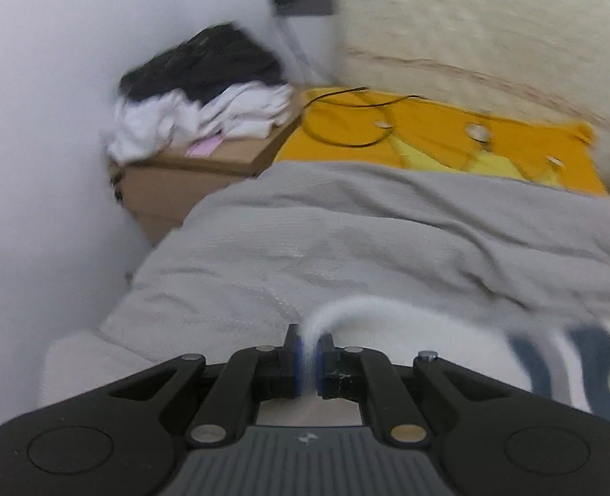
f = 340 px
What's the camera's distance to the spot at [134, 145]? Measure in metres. 0.651
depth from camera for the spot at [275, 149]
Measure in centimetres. 68.0
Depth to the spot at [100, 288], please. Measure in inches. 31.8
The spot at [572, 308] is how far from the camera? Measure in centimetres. 39.1
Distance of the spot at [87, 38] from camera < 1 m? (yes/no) Yes
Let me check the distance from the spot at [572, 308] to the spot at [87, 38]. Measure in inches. 41.6
